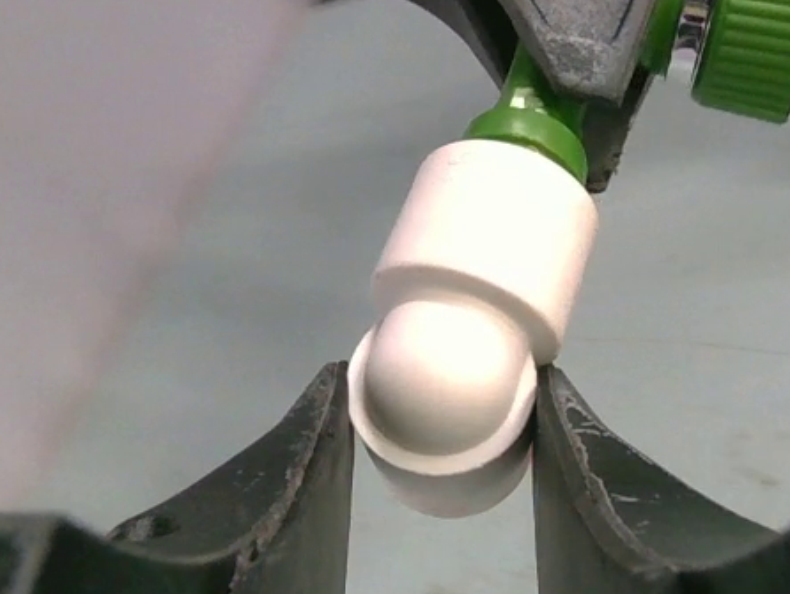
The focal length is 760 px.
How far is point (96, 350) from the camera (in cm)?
73.5
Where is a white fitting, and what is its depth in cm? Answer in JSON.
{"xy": [479, 272], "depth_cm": 12.7}
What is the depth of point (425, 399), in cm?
12.2
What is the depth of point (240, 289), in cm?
69.5
